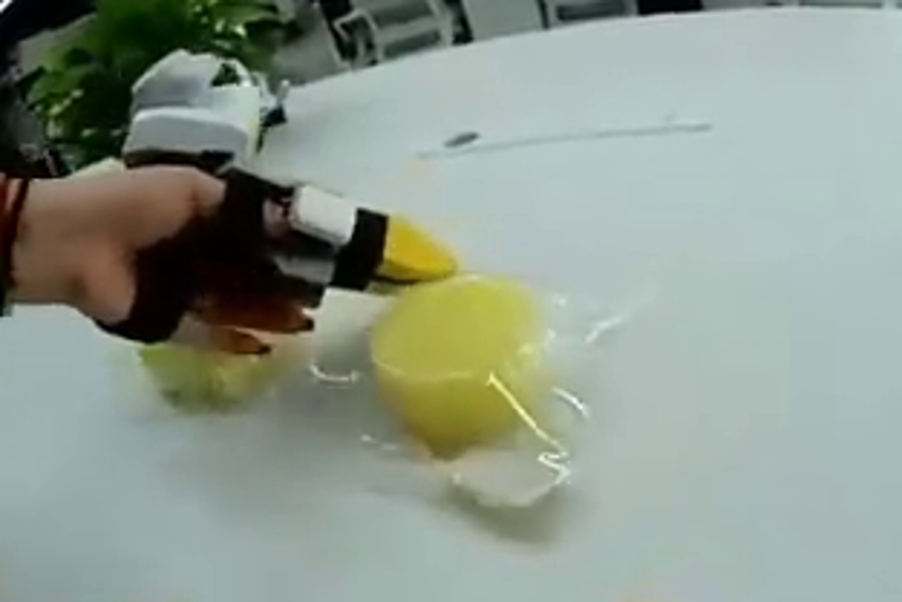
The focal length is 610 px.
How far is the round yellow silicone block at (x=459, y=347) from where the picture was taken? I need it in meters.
0.262 meters
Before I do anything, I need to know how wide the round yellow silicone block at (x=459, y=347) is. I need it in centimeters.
7.2 centimeters
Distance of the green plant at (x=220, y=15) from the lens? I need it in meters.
0.727 meters
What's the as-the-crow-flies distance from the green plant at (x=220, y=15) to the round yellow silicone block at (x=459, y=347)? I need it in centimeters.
71.5 centimeters
